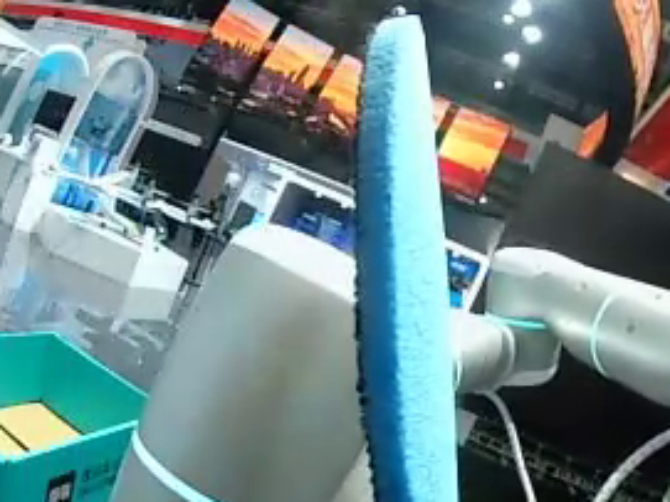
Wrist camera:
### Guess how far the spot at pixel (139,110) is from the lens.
About 218.9in

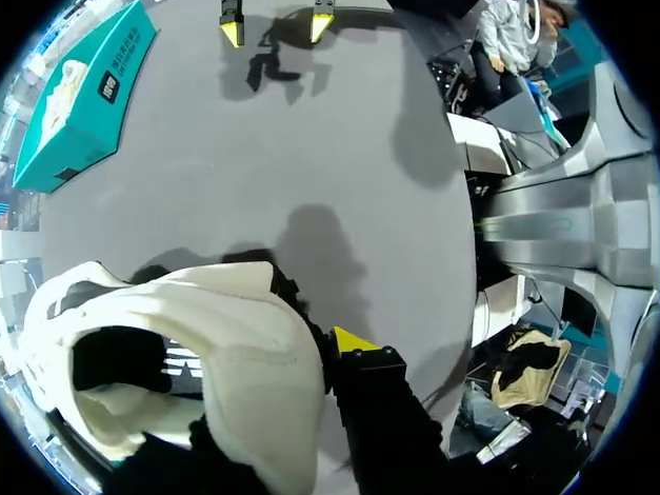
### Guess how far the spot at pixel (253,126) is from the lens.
About 10.7in

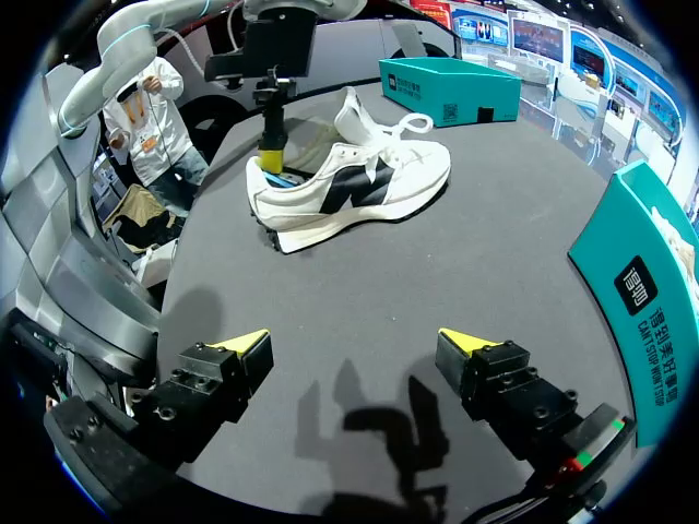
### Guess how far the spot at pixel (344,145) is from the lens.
About 9.2in

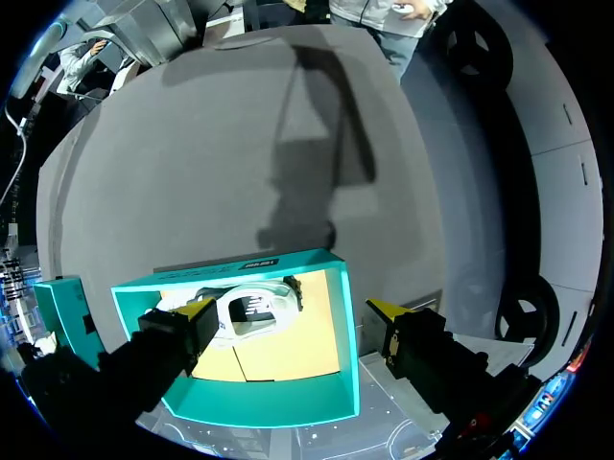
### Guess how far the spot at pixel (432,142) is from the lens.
About 15.3in

